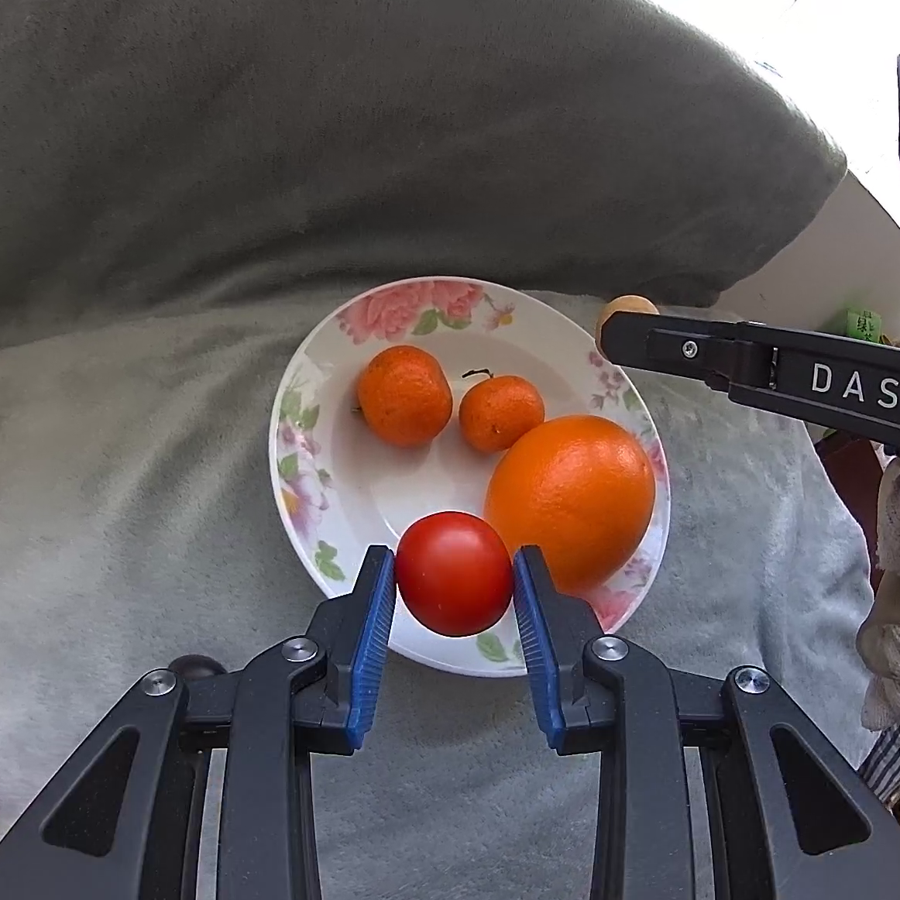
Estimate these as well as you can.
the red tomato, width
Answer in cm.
roughly 2.8 cm
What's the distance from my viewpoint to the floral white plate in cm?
roughly 17.5 cm
